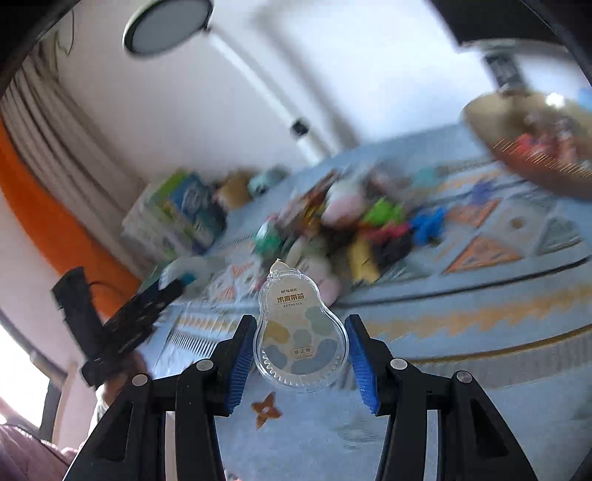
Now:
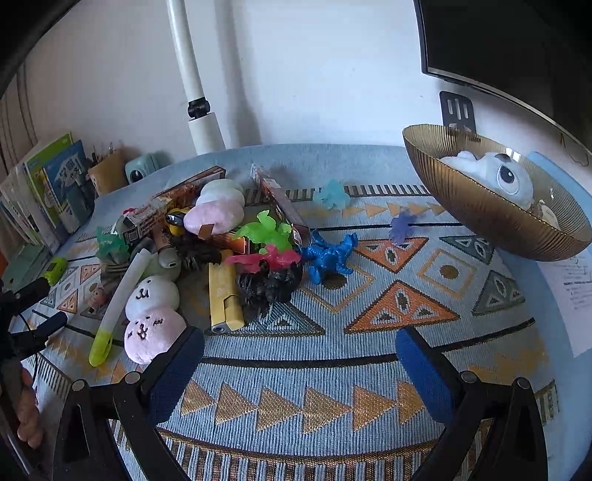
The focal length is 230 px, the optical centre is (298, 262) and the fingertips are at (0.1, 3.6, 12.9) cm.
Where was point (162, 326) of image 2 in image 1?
[322, 286]
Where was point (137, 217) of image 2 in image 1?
[286, 218]
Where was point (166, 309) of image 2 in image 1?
[323, 275]
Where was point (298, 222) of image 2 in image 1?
[405, 203]
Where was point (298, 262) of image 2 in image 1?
[409, 231]
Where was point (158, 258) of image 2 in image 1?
[311, 243]
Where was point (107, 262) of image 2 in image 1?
[265, 255]
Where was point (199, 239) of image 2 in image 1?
[338, 227]
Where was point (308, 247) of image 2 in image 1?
[414, 220]
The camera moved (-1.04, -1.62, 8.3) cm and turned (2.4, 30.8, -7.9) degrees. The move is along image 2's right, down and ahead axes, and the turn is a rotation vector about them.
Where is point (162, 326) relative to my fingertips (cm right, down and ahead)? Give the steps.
Match in image 1: (322, 286)
Lens distortion: too large to triangulate
Estimated depth: about 14.1 cm
Right of the camera: about -9.9 cm
Down from the camera: about 4.6 cm
Offset = (right, down, depth) - fingertips = (-9.9, 4.6, 14.1) - (0.1, 3.6, 12.9) = (-10.0, 1.0, 1.2) cm
Between the fingers? no
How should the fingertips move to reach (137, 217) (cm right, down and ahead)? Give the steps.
Match in image 1: (286, 218)
Lens distortion: too large to triangulate
Estimated depth: about 18.5 cm
Right of the camera: about -16.1 cm
Down from the camera: about -4.6 cm
Offset = (right, down, depth) - fingertips = (-16.1, -4.6, 18.5) - (0.1, 3.6, 12.9) = (-16.2, -8.2, 5.6) cm
Between the fingers? no
